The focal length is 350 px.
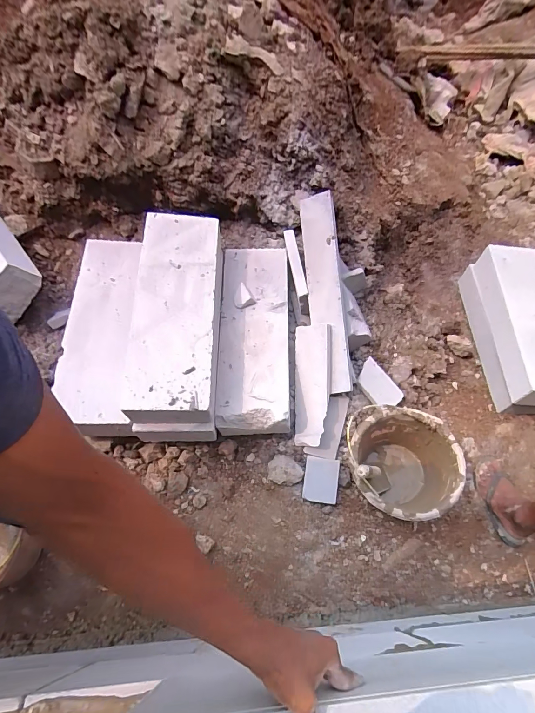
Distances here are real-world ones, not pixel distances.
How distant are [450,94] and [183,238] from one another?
1.55 m

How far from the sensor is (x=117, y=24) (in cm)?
98.7

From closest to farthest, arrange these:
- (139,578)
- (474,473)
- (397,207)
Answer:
(139,578)
(474,473)
(397,207)

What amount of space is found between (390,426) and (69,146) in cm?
113.2

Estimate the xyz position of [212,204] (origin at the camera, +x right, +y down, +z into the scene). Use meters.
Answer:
(-0.156, -0.444, 1.188)

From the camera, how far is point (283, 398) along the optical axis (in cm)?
91.2

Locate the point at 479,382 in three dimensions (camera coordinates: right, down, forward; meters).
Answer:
(0.736, 0.099, 1.134)

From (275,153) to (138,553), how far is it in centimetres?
109.8

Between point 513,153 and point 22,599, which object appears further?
point 513,153

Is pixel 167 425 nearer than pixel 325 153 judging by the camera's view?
Yes

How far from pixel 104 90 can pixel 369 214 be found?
0.77 m

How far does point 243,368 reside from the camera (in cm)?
97.4

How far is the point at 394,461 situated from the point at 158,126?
1.12 m

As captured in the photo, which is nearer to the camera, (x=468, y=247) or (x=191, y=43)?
(x=191, y=43)

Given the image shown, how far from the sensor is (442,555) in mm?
837

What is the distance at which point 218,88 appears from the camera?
1.04 metres

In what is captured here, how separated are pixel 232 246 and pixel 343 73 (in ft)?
2.05

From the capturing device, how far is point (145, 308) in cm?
94.1

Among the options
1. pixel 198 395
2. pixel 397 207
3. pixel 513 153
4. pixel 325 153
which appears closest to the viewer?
pixel 198 395

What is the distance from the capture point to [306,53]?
114.0 cm

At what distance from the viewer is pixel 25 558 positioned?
0.85 meters

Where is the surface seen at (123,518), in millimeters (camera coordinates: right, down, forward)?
(-104, 121, 250)

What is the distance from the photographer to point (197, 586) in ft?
0.88
